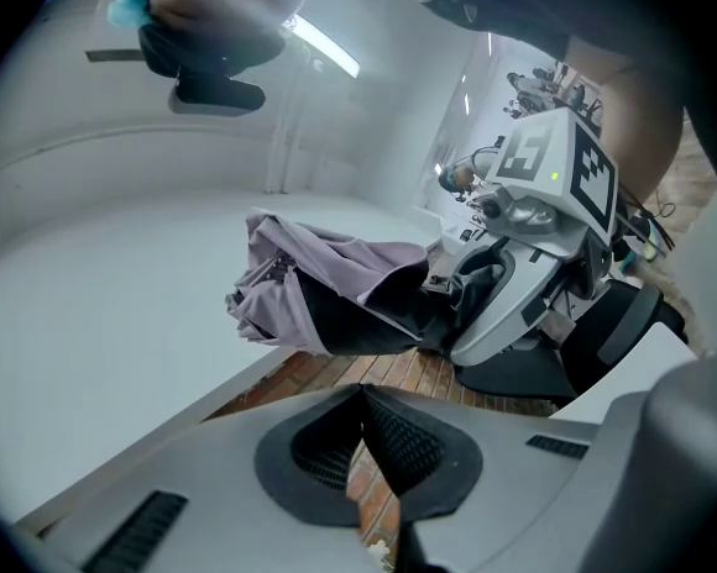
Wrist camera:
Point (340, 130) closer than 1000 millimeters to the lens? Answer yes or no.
No.
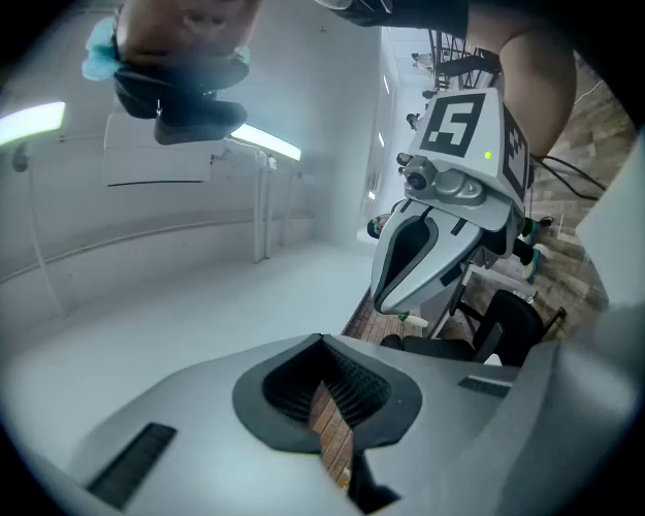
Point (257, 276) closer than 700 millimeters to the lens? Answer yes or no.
No.
